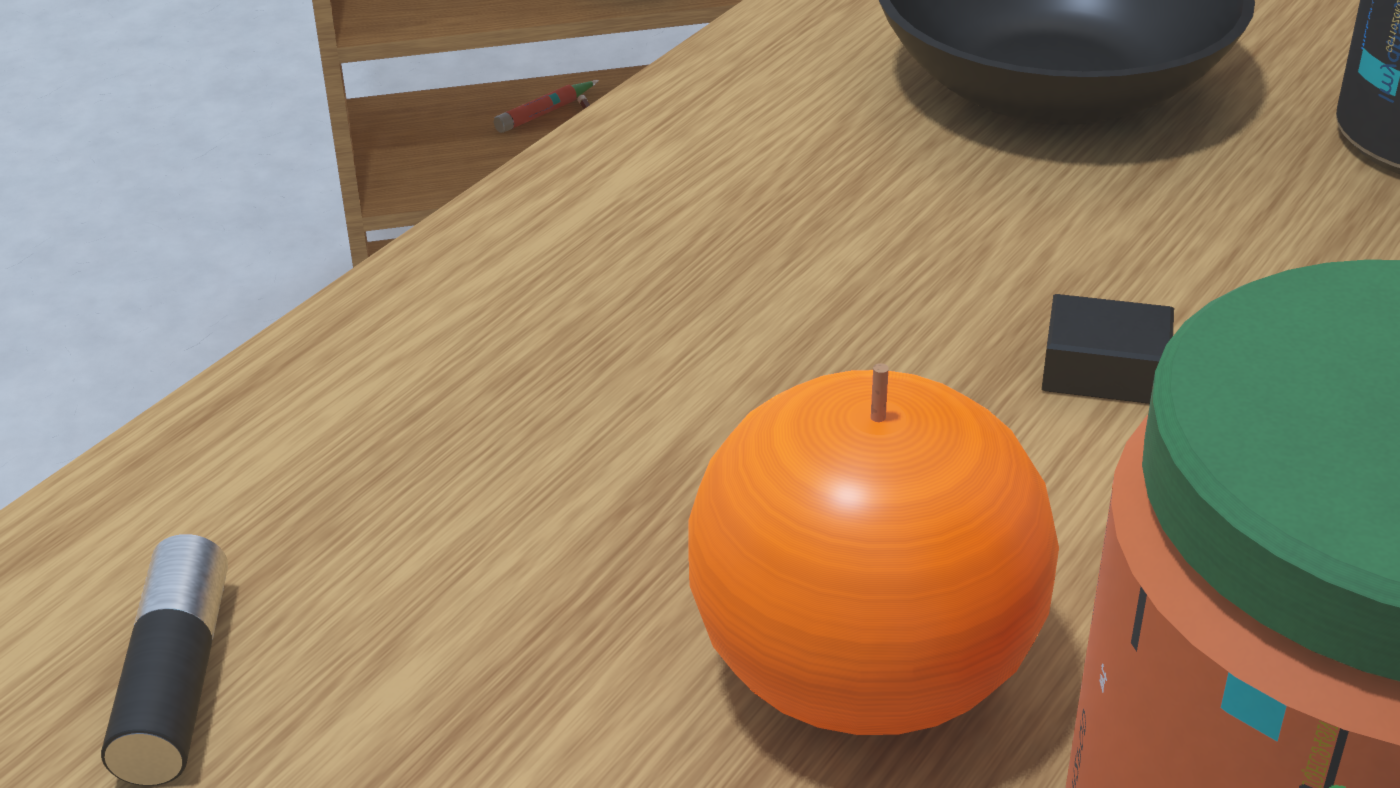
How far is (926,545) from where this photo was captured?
11.62 inches

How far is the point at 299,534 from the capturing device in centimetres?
37.6

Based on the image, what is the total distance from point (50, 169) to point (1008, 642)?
2.162 m

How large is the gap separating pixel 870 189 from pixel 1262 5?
159 millimetres

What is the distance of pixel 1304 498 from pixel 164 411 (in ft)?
0.864

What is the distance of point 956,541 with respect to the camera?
0.297 metres

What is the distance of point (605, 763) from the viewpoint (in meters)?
0.327

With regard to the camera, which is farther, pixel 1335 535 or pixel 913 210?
pixel 913 210

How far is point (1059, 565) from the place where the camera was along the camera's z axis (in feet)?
1.198

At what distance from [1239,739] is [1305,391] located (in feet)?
0.149

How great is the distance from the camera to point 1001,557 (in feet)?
0.985

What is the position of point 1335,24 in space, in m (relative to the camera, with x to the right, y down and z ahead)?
(0.185, -0.107, 0.545)

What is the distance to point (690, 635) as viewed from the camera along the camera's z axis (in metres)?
0.351

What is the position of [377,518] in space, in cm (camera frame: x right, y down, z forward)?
(-6.5, 2.5, 37.9)

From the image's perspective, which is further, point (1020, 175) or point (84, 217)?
point (84, 217)

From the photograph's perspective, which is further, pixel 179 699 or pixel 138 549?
pixel 138 549

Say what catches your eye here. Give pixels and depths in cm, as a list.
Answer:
- block [1105, 347]: 40.0 cm

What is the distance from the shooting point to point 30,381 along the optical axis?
1935 millimetres
